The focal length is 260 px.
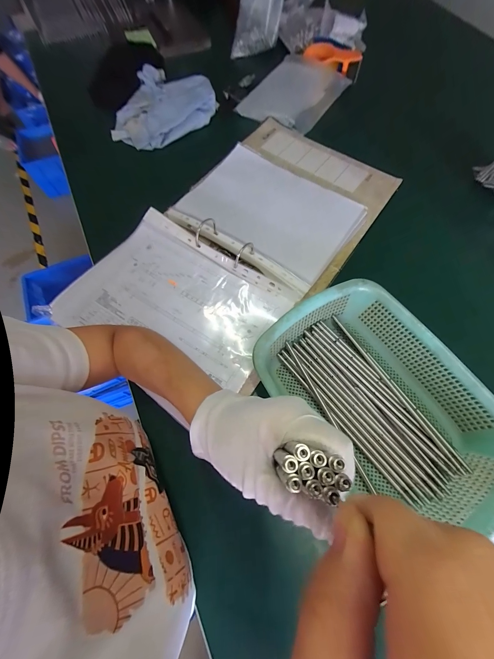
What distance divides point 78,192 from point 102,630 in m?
1.117

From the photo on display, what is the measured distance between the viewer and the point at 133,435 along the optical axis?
0.259 metres

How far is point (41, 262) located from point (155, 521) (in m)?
1.351

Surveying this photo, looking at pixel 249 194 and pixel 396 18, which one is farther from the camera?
pixel 396 18

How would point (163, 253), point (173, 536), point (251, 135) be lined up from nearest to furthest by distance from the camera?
point (173, 536) → point (163, 253) → point (251, 135)

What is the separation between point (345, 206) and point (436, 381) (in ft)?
1.118

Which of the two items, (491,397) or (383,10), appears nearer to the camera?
(491,397)

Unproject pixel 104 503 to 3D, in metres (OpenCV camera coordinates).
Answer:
(-0.115, 0.140, 0.207)

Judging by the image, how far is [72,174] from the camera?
2.797 ft

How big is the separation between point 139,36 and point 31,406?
0.835 metres

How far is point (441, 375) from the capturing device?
13.52 inches

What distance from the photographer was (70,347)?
10.02 inches

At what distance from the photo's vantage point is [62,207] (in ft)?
5.093

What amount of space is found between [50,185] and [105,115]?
0.764 metres

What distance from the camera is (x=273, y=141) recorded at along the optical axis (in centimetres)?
55.8

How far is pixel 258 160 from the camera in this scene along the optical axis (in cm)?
50.8

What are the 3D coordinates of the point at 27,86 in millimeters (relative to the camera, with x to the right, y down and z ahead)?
(-943, -1043, 1104)

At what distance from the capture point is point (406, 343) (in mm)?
367

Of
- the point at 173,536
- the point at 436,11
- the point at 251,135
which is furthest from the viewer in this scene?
the point at 436,11

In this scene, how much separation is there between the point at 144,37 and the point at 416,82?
30.79 inches

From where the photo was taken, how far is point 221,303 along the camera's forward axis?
40.0cm

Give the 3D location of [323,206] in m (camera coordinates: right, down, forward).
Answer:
(0.148, -0.238, 0.496)
